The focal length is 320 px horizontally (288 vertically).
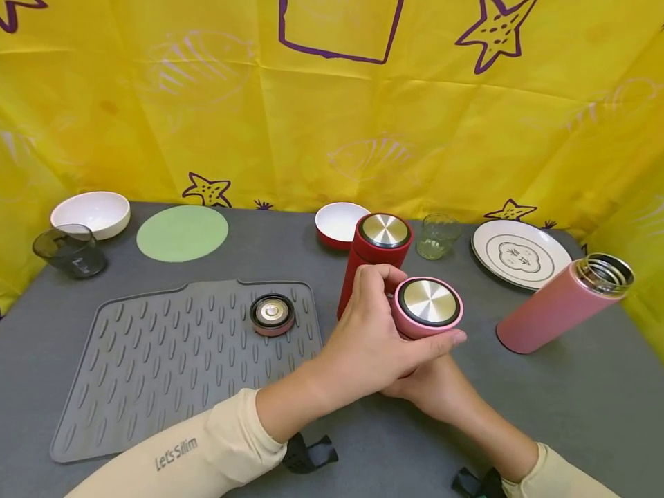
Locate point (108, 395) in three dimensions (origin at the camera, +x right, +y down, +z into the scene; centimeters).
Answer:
(-27.8, 20.3, 41.1)

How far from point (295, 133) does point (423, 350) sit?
1.394 feet

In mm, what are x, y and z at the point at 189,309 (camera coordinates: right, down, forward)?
(-218, 104, 504)

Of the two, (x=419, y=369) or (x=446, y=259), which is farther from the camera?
(x=446, y=259)

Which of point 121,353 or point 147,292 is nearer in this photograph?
point 121,353

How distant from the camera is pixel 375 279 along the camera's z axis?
293 millimetres

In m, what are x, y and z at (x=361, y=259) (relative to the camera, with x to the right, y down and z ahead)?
(0.033, 0.012, 0.353)

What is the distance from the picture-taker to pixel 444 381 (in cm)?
36.2

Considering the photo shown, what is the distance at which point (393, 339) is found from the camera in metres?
0.270

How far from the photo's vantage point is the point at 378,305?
0.924 ft

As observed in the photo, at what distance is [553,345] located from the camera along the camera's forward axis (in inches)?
20.28

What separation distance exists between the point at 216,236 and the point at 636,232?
76.0 centimetres

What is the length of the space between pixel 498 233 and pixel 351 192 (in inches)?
13.04

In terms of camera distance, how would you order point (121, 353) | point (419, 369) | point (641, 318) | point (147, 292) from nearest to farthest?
point (419, 369), point (121, 353), point (147, 292), point (641, 318)

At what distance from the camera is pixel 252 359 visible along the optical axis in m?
0.457

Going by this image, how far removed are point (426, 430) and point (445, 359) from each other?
0.123 meters

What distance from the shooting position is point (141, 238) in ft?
1.962

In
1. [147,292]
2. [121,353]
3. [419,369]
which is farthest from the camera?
[147,292]

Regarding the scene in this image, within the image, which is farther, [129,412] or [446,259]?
[446,259]

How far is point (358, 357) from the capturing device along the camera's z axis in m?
0.265

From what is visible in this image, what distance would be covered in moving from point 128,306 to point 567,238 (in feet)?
2.802

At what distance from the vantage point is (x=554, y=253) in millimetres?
648

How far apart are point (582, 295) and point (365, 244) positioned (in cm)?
28.2
